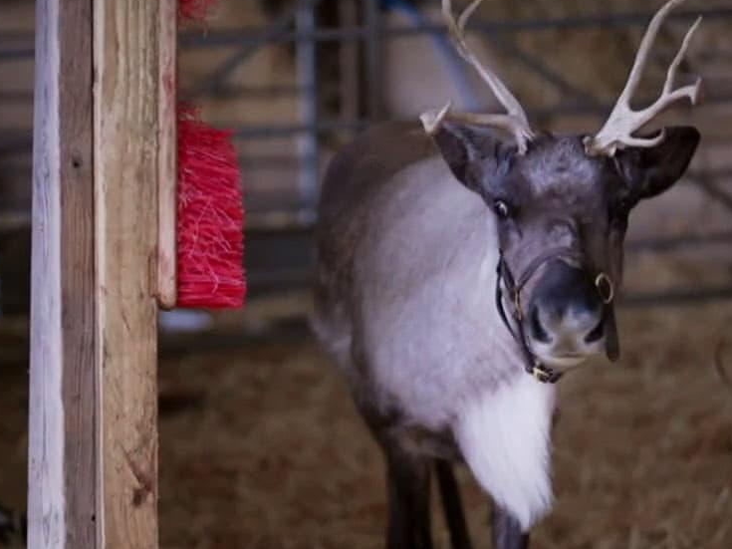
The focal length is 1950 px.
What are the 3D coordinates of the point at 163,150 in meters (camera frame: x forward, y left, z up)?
(3.72, 0.38, 0.23)

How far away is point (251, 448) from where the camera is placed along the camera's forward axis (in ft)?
23.7

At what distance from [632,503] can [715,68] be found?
11.9 feet

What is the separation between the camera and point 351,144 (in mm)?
5762

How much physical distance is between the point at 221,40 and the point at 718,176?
8.68 feet

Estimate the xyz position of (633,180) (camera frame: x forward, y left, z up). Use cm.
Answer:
(413, -57, 20)

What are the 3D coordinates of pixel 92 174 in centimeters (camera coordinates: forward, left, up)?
(369, 52, 19)

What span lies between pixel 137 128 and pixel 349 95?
7.37 m

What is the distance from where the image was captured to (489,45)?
1007 centimetres

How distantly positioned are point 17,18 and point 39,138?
7.74 meters

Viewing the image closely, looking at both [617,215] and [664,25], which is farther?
[664,25]

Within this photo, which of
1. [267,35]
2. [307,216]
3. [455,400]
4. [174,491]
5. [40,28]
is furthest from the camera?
[307,216]

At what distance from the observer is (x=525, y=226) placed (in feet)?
13.2

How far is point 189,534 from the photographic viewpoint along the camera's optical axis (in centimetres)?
607

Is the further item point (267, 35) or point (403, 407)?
point (267, 35)

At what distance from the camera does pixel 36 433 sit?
3831 mm

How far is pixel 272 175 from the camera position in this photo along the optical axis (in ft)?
37.3

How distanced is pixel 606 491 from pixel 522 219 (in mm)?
2703

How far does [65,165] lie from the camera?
3660mm

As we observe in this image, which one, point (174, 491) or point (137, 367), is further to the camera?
point (174, 491)

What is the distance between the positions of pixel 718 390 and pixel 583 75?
2.41 metres

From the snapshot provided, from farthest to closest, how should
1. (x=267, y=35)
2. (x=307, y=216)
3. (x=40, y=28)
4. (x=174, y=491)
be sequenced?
(x=307, y=216)
(x=267, y=35)
(x=174, y=491)
(x=40, y=28)

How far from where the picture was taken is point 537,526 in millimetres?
6231
